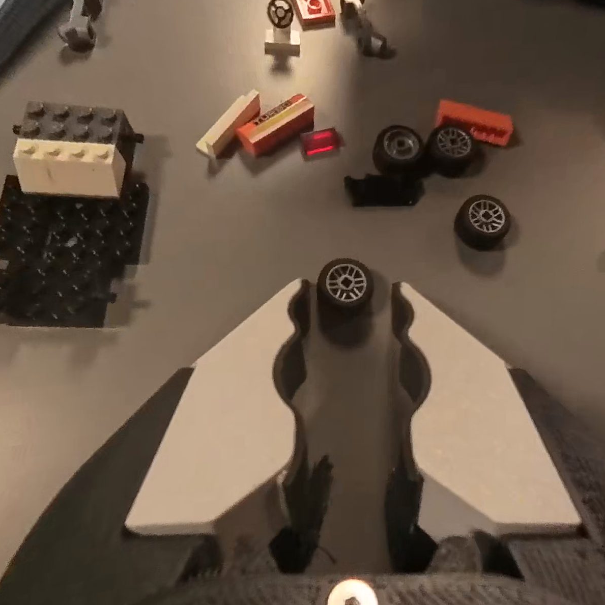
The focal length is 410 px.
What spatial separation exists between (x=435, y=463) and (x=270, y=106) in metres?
0.167

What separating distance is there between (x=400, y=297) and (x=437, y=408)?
50mm

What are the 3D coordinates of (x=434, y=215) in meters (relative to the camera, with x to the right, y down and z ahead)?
(0.056, -0.036, 0.167)

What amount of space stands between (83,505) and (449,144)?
0.169m

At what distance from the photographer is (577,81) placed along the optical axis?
192 millimetres

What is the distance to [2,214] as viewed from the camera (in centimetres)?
16.3

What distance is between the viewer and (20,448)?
0.139 m

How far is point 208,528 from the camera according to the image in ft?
0.206

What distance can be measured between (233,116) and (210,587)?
16.6cm

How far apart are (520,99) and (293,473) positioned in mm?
202

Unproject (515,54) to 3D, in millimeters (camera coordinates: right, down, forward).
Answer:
(107, -122, 198)

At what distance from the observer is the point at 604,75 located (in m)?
0.194

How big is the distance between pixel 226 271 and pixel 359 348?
5.8 centimetres

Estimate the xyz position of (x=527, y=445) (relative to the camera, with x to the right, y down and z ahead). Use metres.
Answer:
(0.042, 0.027, 0.069)

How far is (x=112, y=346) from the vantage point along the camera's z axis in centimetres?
15.0

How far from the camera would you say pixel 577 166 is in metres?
0.175

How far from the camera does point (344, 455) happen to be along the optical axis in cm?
13.5

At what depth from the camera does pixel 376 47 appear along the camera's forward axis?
0.628 feet
